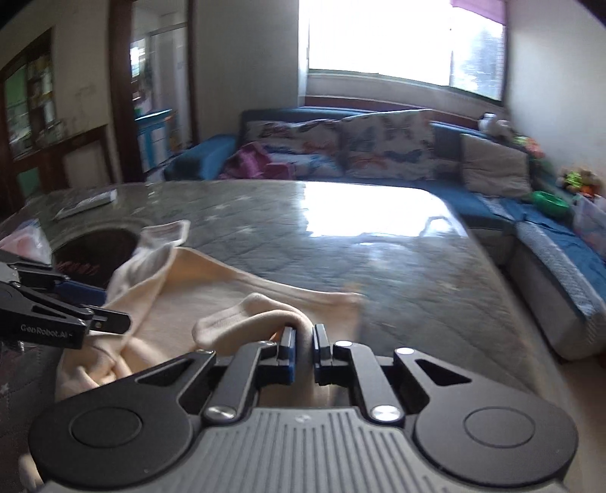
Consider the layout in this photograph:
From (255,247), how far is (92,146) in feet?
8.560

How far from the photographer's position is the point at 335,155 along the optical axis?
1.695 m

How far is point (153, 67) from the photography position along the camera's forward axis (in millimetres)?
2839

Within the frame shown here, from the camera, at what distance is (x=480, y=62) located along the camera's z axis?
188.7cm

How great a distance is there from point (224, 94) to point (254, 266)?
191.8 cm

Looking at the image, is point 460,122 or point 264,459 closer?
point 264,459

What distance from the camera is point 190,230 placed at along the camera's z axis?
0.403 meters

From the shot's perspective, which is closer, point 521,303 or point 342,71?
point 521,303

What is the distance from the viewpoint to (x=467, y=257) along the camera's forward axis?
1.159 feet

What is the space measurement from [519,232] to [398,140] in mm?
943

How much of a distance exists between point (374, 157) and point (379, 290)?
5.130ft

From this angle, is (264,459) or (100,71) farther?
(100,71)

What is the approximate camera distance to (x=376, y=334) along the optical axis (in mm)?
247

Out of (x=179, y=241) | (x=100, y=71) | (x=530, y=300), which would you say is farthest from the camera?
(x=100, y=71)

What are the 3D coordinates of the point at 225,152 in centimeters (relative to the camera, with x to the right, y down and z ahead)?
(-45.7, -64.4, 152.3)

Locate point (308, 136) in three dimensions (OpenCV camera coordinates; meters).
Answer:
(0.033, -0.799, 1.663)

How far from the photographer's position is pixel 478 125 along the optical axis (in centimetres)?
186.7

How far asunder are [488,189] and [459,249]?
163.0cm

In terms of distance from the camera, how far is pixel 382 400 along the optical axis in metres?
0.060

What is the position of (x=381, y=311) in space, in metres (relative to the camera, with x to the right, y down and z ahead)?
(0.078, 0.050, 0.272)

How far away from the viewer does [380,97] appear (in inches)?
85.18

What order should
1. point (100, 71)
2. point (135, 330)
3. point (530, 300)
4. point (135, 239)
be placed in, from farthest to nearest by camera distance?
1. point (100, 71)
2. point (530, 300)
3. point (135, 239)
4. point (135, 330)

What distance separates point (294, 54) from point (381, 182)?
1104 millimetres
